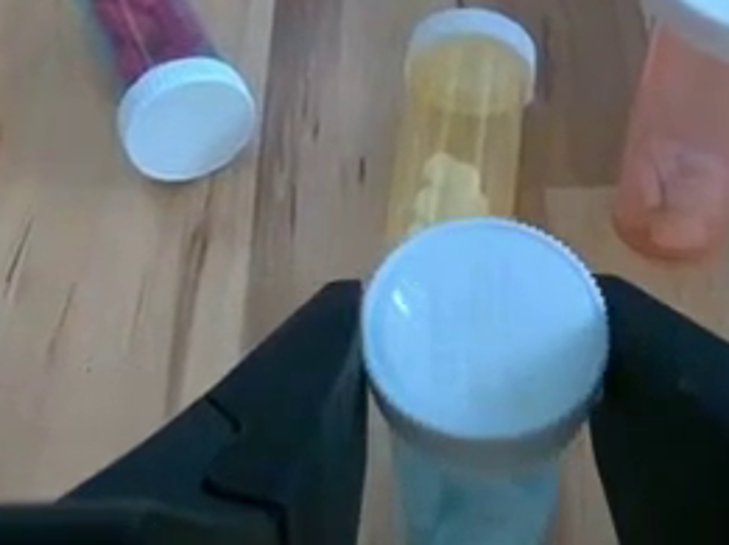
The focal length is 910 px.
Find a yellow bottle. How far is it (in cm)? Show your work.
Pixel: (453, 138)
Opposite edges: (400, 119), (521, 135)
Apparent span = sqrt((521 - 400)**2 + (135 - 119)**2) = 122 px
Physical span ~ 2.5 cm
Depth = focal length * physical span / apparent span = 910 * 2.5 / 122 = 18.6 cm
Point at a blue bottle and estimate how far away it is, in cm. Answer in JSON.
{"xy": [481, 389], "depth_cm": 8.7}
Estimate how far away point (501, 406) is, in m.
0.086
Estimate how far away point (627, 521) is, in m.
0.088
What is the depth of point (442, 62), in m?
0.180
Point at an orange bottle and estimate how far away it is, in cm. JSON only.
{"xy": [719, 76], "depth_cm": 13.3}
